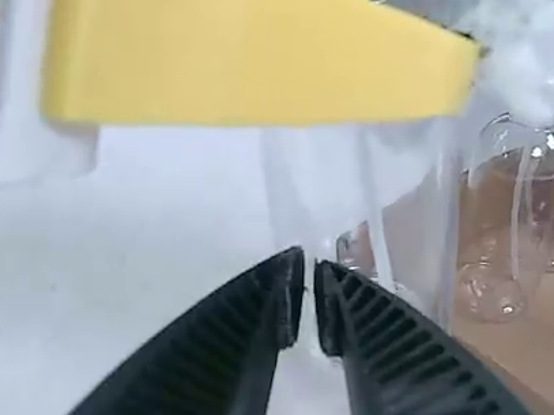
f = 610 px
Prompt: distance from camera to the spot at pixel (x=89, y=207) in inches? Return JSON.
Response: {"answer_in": 14}

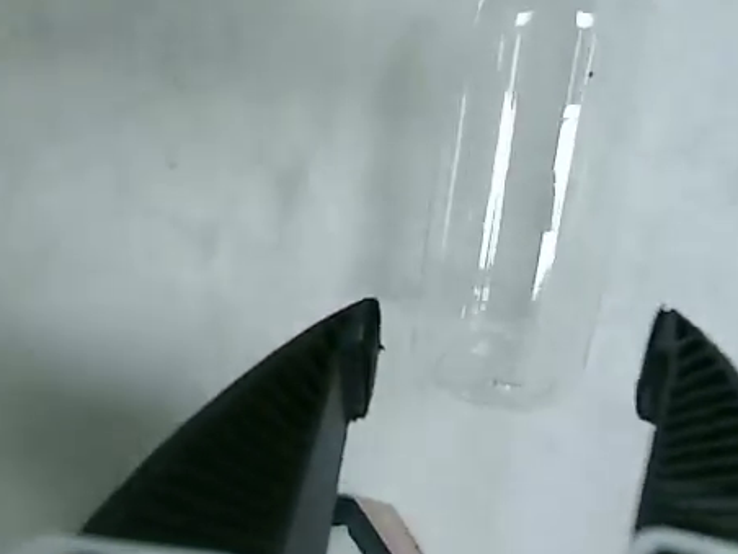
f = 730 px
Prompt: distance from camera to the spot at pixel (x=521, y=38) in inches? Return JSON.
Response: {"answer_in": 7}

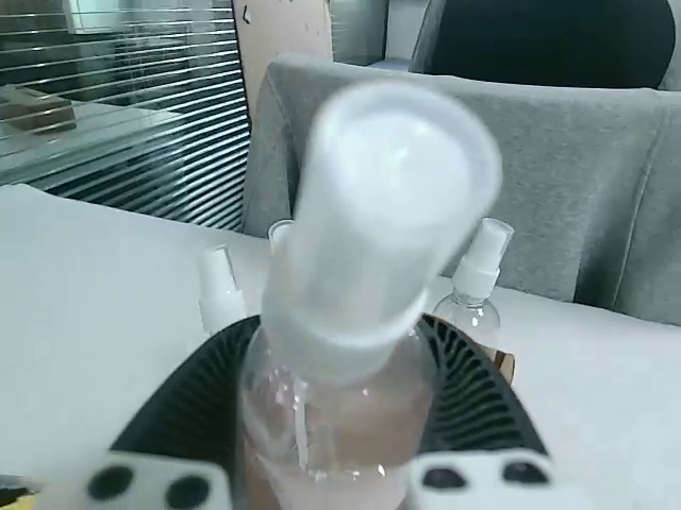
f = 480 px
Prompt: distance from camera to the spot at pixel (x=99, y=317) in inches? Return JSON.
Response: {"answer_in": 17}

